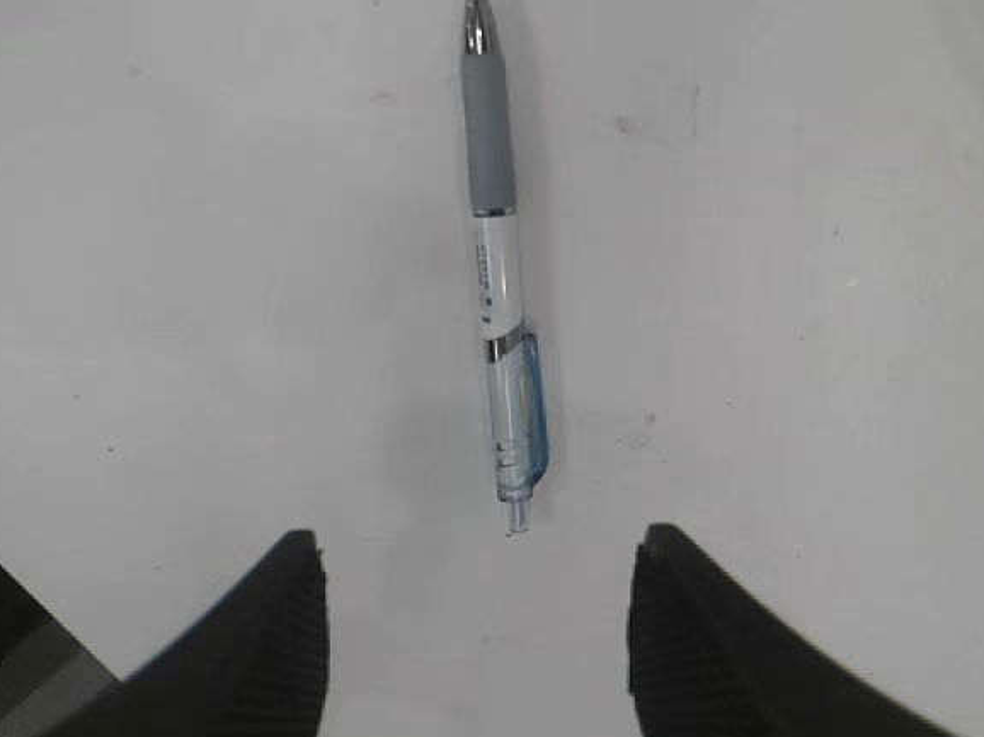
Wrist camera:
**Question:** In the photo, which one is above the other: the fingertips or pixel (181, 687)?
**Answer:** The fingertips.

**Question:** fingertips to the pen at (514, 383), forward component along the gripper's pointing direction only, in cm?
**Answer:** 11.2 cm.

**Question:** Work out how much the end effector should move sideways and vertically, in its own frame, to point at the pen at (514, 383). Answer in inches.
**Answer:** Right: 0.5 in and down: 1.0 in.

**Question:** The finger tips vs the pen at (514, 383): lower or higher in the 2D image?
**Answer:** Lower.

